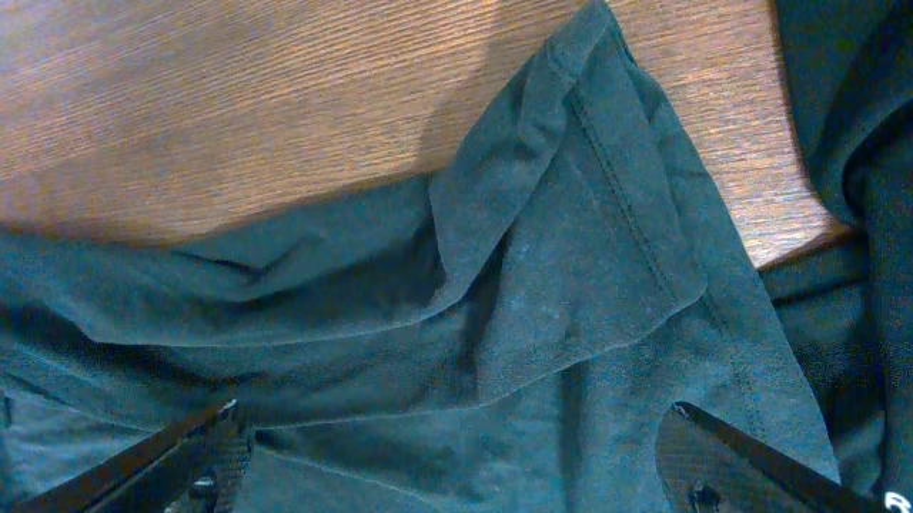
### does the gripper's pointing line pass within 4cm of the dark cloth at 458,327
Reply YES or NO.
NO

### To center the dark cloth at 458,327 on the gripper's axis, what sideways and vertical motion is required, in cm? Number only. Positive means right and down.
0.2, 5.7

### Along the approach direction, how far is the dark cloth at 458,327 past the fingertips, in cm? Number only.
12.4

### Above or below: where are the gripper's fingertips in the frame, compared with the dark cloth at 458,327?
below

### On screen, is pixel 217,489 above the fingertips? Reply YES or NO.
NO

